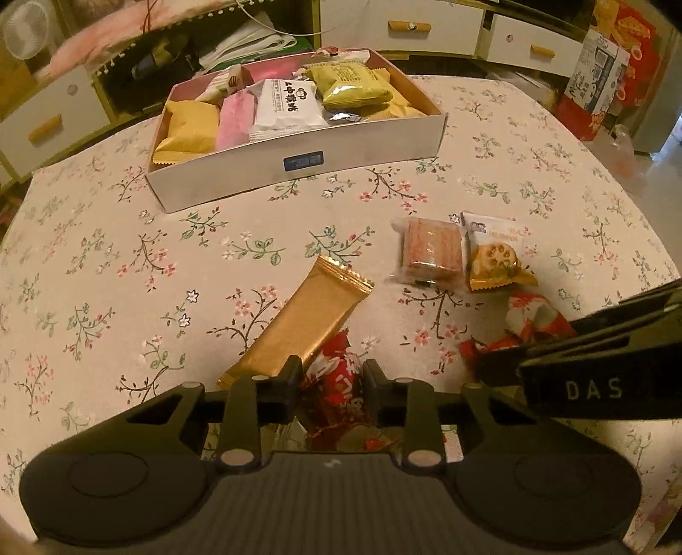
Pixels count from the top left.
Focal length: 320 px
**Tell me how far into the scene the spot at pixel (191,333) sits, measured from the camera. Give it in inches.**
Looks like 7.5 in.

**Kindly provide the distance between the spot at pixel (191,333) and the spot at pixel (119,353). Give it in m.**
Close to 0.059 m.

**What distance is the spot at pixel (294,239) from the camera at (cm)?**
That's 22.2 cm.

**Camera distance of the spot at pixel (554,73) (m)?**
The depth is 0.716 m.

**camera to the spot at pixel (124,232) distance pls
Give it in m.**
Estimated at 0.232 m.

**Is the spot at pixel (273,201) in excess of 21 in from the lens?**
No

